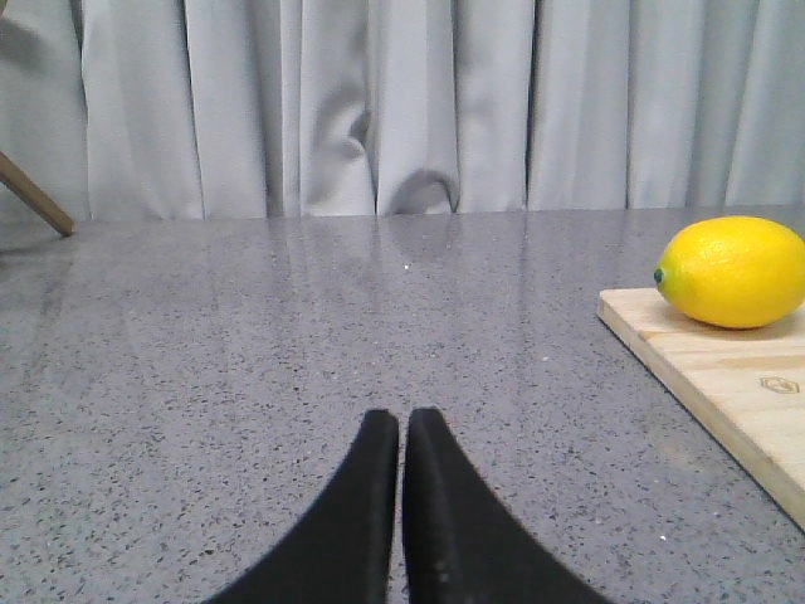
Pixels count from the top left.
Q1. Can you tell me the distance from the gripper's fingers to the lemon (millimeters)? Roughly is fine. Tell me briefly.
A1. The gap between the jaw tips and the lemon is about 280 mm.

